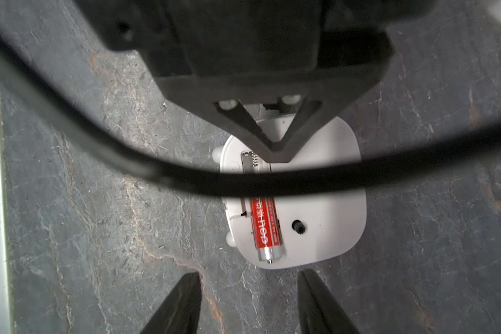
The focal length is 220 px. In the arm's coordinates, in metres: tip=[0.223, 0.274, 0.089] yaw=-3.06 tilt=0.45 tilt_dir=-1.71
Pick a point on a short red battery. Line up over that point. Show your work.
Short red battery: pixel (264, 225)
Spot straight below the gripper: (242, 246)
Error right in the picture ≈ 0.013 m
Error up in the picture ≈ 0.014 m
Picture right, in the arm's axes = (cos(yaw), sin(yaw)) = (cos(-3.06), sin(-3.06)) = (-0.997, -0.082)
Picture up, in the arm's axes = (-sin(yaw), cos(yaw)) = (0.082, -0.997)
Move = error right · picture right + error up · picture up = 0.013 · (-0.997, -0.082) + 0.014 · (0.082, -0.997) = (-0.012, -0.015) m
Target = tip + move = (0.223, 0.274) + (-0.012, -0.015) = (0.211, 0.259) m
Length of the move = √((-0.012)² + (-0.015)²) = 0.019 m
Already lined up (within 0.02 m)? 0.019 < 0.02, so yes
